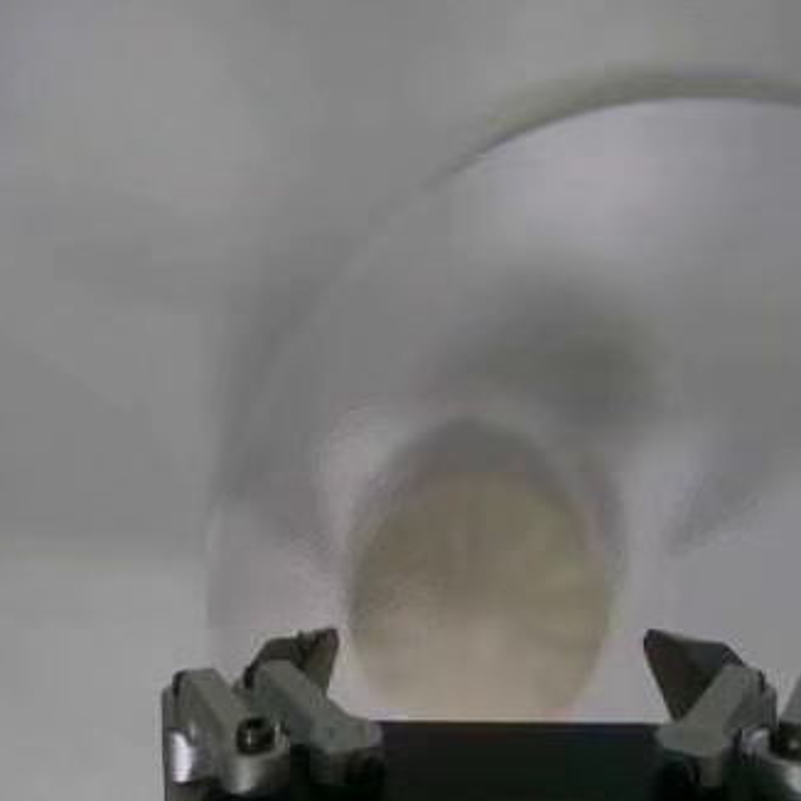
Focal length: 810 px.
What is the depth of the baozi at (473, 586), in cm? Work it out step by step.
True size ≈ 7.8 cm
Opposite edges: (350, 586), (605, 586)
Apparent size = 605 - 350 = 255 px
Depth = focal length × true size / apparent size = 810 × 7.8 / 255 = 24.8 cm
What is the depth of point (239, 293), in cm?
26.4
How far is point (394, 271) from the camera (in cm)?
24.0
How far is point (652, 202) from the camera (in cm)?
25.1
